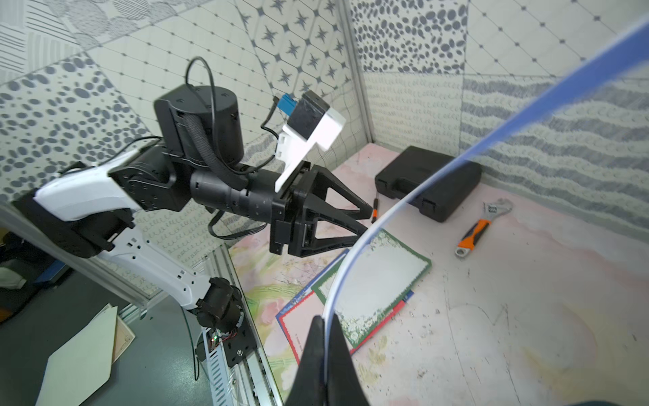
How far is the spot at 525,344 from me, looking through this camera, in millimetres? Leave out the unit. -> 383
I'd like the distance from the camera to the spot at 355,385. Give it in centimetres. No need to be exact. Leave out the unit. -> 6
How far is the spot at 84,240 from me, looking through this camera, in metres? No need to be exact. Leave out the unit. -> 0.36
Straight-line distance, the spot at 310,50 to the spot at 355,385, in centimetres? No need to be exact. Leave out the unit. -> 85
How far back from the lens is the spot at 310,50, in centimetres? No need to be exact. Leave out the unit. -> 75
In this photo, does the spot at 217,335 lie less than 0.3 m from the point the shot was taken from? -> No.
